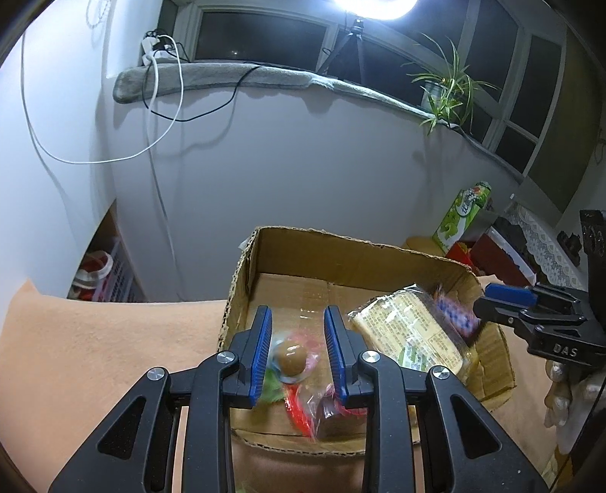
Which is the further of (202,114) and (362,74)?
(362,74)

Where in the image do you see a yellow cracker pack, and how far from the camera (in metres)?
(409, 338), 0.177 metres

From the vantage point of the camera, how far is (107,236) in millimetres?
496

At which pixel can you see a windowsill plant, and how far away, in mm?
(443, 90), 426 mm

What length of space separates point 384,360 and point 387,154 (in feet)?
1.998

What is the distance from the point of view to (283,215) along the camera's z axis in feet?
2.105

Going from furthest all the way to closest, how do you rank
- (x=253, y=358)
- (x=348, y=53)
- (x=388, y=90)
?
(x=388, y=90)
(x=348, y=53)
(x=253, y=358)

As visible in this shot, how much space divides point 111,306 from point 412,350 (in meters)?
0.281

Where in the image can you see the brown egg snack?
[291,355]

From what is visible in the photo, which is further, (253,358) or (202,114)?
(202,114)

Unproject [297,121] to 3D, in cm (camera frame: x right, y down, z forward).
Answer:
(-1.2, -27.8, 47.0)

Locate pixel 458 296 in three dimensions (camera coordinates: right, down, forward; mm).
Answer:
(197, 61, 246)

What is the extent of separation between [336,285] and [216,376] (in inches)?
7.66

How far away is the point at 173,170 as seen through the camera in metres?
0.473

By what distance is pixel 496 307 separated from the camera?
13.3 centimetres

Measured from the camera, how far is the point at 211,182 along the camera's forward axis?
522mm

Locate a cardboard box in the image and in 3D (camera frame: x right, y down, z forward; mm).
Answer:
(341,249), at (37, 3, 222)

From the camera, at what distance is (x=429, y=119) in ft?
1.507

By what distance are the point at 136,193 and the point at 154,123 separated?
0.631 feet

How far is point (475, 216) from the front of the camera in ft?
2.232

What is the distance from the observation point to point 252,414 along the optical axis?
0.137 meters
